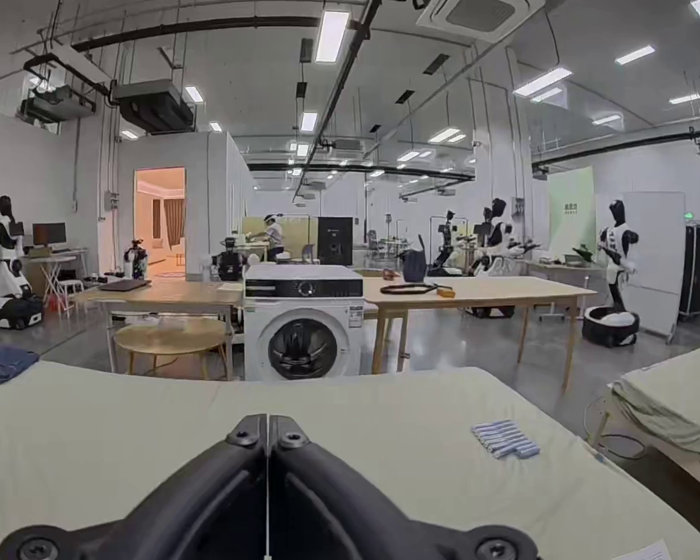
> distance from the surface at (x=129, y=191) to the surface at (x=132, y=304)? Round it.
559 cm
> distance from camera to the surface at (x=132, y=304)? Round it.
141 cm
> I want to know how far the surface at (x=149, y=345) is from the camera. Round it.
161 cm
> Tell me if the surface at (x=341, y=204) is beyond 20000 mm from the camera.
no
